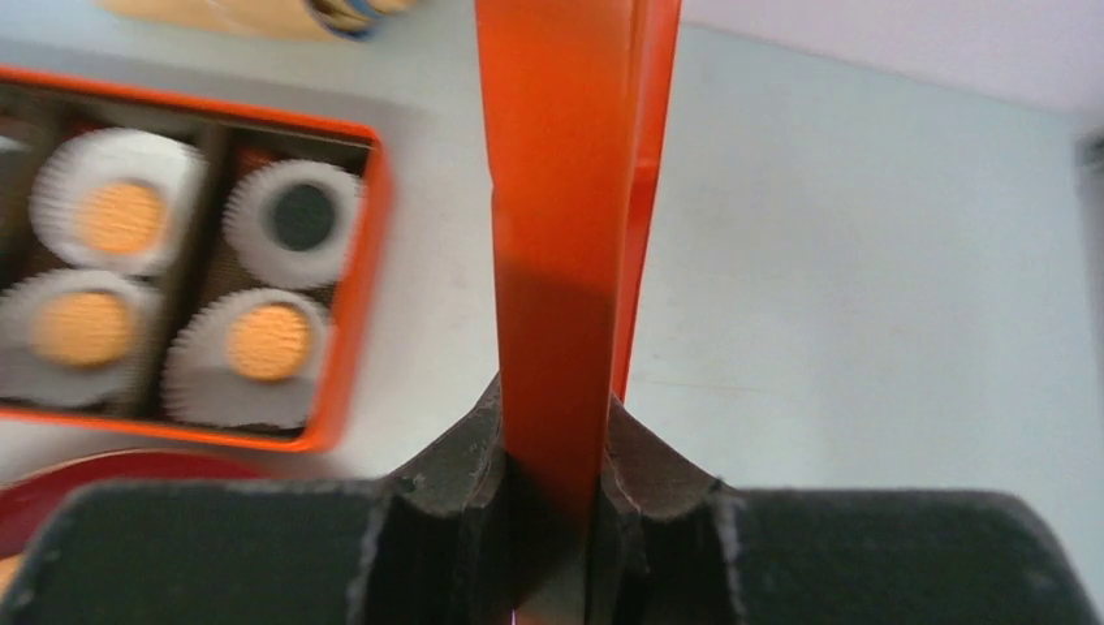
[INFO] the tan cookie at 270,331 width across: 4.9cm.
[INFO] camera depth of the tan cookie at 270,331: 34.6cm.
